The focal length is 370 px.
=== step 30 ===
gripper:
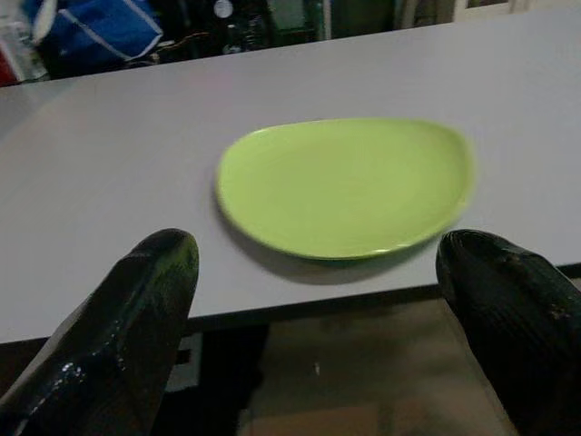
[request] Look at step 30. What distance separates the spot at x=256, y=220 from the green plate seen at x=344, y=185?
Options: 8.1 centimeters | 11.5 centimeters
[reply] 8.1 centimeters
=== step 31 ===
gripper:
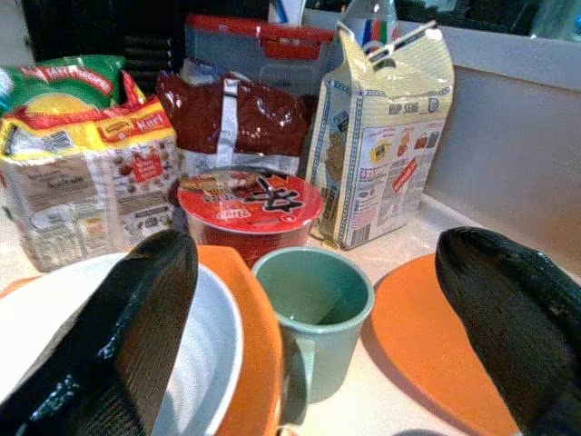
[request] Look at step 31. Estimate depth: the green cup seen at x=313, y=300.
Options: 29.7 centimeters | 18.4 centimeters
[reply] 29.7 centimeters
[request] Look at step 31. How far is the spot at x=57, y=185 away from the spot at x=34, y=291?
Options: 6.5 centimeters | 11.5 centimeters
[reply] 11.5 centimeters
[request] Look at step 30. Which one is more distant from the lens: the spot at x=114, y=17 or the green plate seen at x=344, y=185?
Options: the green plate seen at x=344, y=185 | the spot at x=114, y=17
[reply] the spot at x=114, y=17
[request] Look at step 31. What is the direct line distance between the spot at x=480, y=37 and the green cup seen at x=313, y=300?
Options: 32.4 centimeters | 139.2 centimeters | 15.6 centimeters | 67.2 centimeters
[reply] 32.4 centimeters
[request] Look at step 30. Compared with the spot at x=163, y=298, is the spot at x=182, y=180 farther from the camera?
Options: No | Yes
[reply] Yes
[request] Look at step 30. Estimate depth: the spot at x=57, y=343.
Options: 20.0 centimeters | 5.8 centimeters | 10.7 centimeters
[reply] 5.8 centimeters
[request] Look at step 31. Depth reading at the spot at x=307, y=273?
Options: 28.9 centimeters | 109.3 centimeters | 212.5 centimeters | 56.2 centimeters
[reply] 28.9 centimeters
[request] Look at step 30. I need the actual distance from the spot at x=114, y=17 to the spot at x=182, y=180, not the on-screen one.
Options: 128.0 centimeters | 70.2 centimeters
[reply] 70.2 centimeters
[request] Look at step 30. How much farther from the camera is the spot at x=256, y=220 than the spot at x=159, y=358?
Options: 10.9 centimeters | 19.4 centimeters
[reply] 19.4 centimeters
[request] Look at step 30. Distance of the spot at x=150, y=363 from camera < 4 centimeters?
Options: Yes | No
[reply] No
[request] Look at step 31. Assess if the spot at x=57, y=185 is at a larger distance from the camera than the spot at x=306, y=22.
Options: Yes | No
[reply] No
